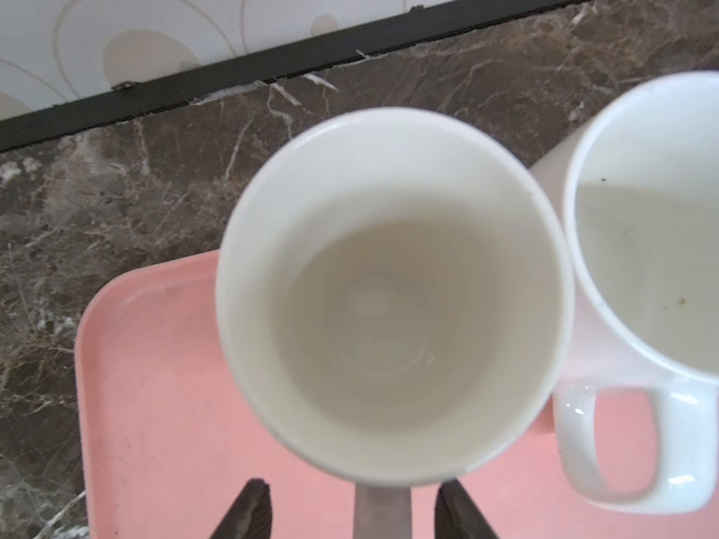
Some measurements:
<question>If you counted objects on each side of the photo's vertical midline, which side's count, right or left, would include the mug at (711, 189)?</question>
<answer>Right</answer>
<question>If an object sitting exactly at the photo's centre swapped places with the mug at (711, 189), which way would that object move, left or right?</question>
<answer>Right</answer>
